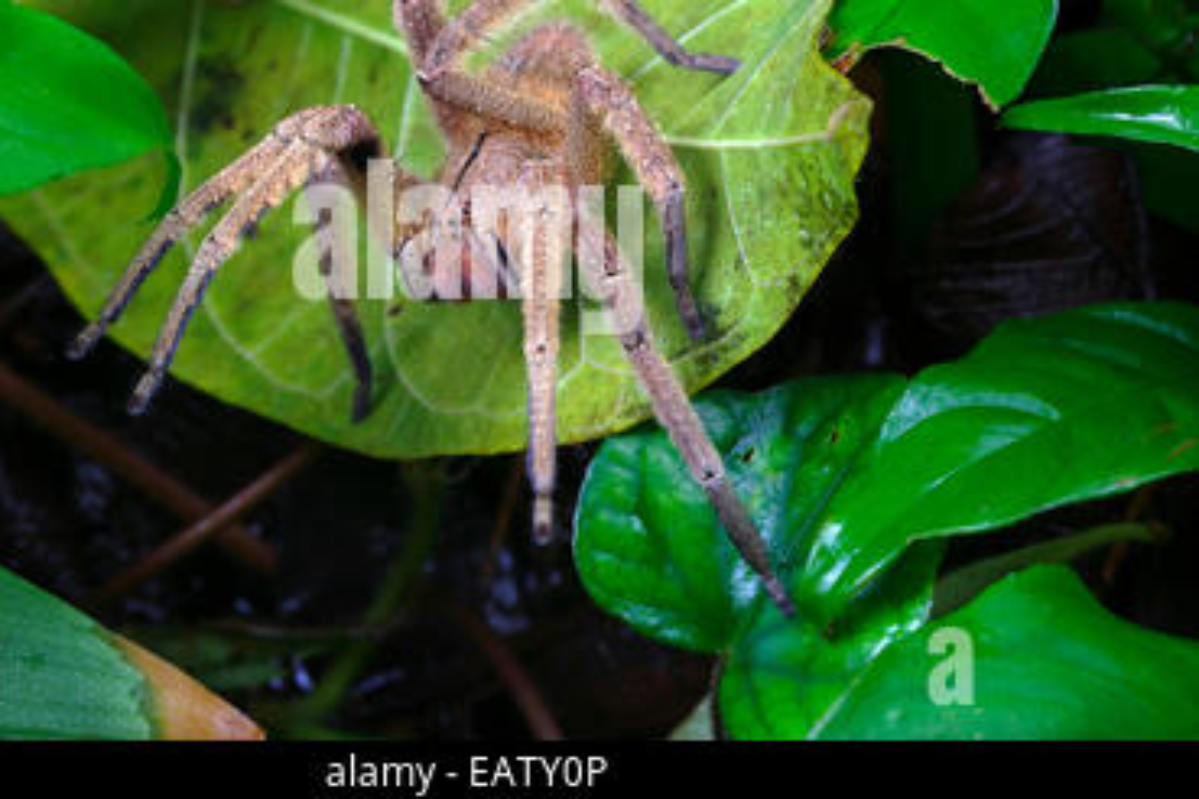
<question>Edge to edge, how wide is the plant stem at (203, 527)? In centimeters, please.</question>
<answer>0.3 centimeters.</answer>
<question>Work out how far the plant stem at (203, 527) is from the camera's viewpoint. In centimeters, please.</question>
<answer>34.5 centimeters.</answer>
